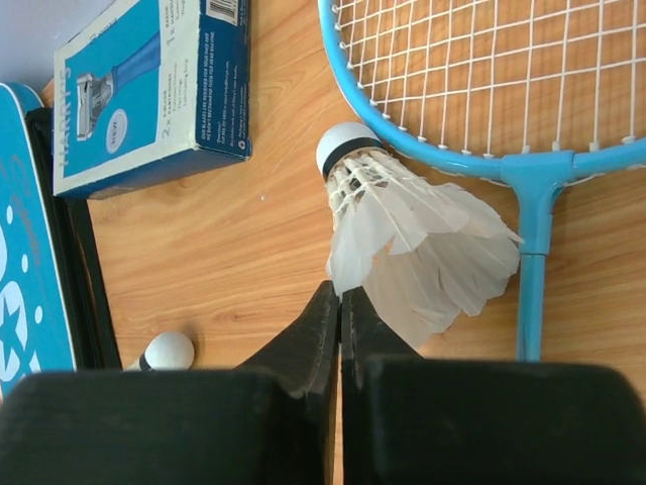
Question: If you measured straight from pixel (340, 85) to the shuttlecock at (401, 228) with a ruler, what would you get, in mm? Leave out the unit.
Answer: 87

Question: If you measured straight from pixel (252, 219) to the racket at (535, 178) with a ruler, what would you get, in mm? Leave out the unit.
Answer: 145

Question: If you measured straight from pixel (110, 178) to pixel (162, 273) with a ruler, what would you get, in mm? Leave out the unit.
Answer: 68

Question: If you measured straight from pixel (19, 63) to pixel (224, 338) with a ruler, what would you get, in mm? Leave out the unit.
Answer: 415

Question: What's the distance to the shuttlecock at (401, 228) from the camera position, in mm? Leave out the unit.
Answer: 120

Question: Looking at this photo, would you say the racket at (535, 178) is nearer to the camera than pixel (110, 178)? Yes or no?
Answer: Yes.

